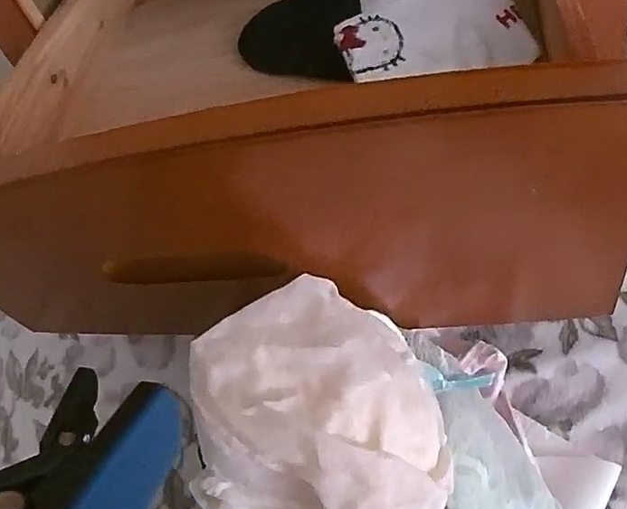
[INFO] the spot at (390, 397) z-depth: 0.20 m
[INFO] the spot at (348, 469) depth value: 0.18 m
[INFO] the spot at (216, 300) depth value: 0.27 m
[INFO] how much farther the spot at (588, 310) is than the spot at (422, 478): 0.05 m
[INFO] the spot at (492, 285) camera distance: 0.23 m
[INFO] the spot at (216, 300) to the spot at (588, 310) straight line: 0.18 m
